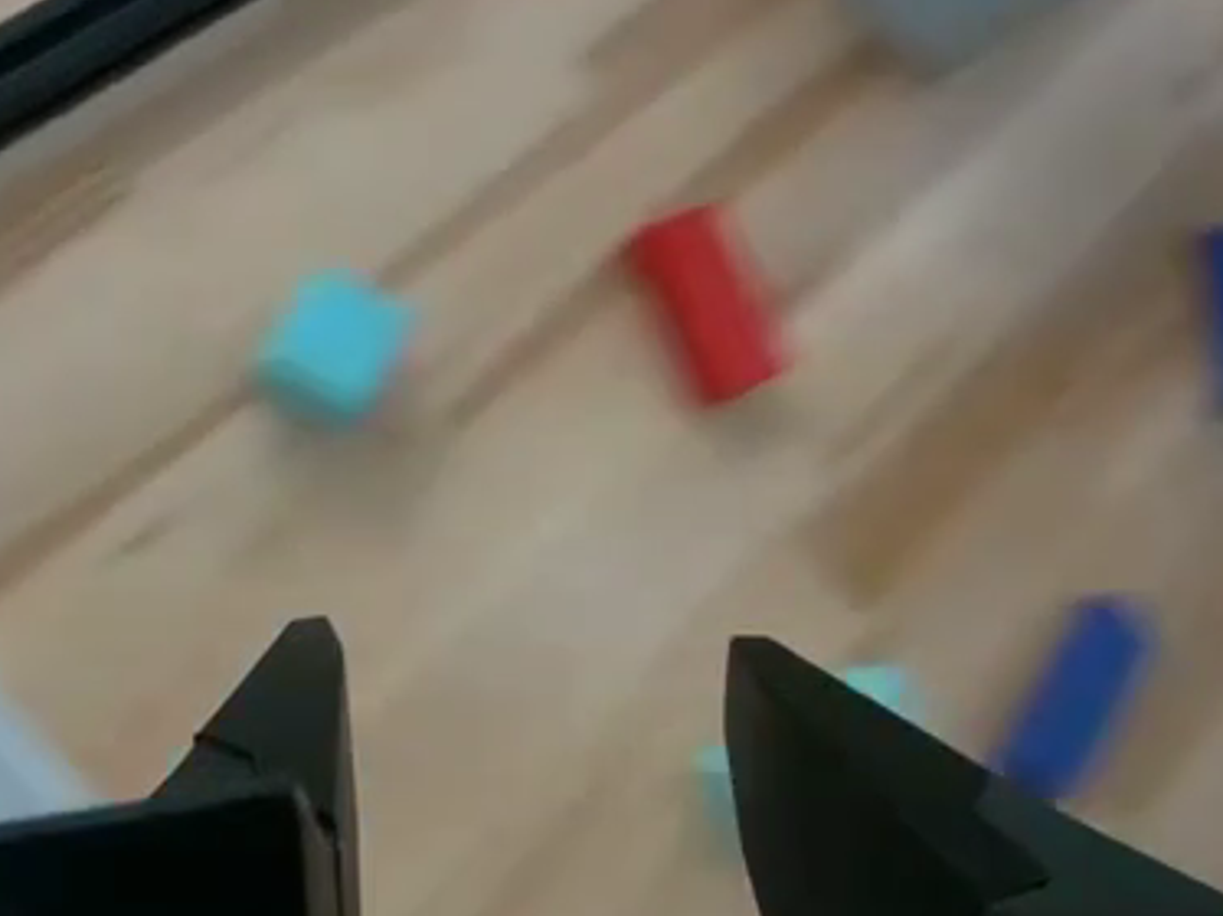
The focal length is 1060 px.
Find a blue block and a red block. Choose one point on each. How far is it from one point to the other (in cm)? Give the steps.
Blue block: at (1090, 678), depth ≈ 36.2 cm
Red block: at (688, 263), depth ≈ 33.3 cm
Offset across the image ≈ 19.6 cm
Depth offset = 36.2 - 33.3 = 2.9 cm
Distance = sqrt(offset across the image^2 + depth offset^2) = sqrt(19.6^2 + 2.9^2) = 19.8 cm
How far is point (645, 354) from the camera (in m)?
0.338
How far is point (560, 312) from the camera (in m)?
0.331
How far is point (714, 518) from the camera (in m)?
0.337
